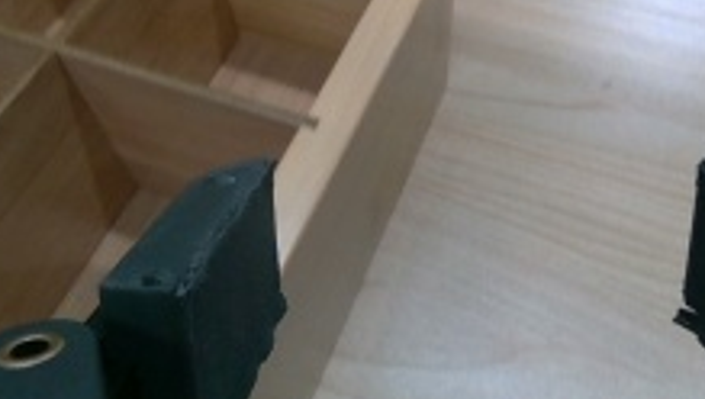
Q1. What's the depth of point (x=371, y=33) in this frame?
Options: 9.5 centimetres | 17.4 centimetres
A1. 17.4 centimetres

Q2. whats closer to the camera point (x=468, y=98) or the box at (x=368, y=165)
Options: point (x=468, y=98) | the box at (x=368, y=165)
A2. the box at (x=368, y=165)

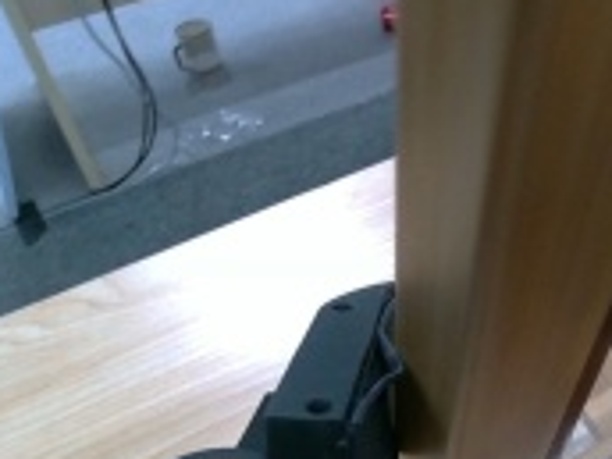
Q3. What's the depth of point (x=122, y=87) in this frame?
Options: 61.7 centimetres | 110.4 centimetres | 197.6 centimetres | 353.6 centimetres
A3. 197.6 centimetres

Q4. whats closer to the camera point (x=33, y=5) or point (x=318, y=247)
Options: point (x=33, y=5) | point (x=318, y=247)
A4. point (x=318, y=247)

